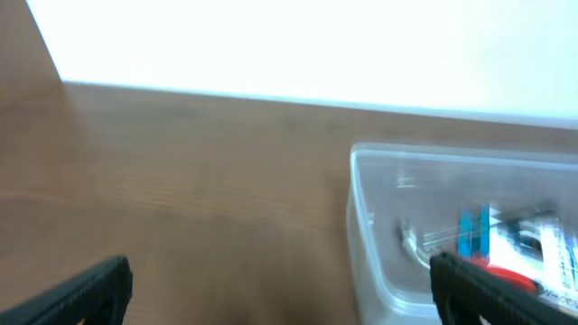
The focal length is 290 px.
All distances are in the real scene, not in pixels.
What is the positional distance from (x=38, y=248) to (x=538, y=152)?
775mm

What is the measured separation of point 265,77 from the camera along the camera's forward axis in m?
0.612

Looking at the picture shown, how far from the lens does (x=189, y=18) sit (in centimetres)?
55.5

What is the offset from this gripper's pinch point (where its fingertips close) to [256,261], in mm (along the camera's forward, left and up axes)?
(228, 38, -74)

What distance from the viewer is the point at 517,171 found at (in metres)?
0.342

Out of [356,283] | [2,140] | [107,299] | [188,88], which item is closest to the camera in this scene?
[107,299]

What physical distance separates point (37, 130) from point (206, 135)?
286 mm

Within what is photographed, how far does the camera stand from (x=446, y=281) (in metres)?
0.086

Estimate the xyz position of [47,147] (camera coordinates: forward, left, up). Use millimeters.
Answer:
(462, 388, 25)

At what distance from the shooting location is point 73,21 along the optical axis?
579 millimetres

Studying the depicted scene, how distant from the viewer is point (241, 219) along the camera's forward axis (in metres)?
0.370

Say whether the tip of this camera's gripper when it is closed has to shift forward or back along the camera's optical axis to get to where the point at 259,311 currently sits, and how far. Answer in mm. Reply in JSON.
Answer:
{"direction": "forward", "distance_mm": 184}

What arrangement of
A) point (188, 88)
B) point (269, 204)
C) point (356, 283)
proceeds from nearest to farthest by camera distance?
point (356, 283)
point (269, 204)
point (188, 88)

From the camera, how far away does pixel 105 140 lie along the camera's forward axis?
487 mm

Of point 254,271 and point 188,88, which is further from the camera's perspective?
point 188,88

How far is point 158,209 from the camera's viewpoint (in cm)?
37.3

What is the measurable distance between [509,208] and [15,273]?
571 mm

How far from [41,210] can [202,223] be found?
20.2cm

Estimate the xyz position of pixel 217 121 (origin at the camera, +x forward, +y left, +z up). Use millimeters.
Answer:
(559, 141, 80)

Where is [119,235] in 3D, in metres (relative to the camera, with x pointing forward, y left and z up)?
(0.338, 0.199, -0.083)

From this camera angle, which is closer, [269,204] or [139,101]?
[269,204]

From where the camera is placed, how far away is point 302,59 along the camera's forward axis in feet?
1.904

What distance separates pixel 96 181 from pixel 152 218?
12.1 centimetres

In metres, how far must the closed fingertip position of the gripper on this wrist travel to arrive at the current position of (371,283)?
0.149

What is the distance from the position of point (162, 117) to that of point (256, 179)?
0.255 metres

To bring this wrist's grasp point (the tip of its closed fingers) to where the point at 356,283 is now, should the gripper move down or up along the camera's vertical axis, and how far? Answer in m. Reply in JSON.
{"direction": "down", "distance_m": 0.090}
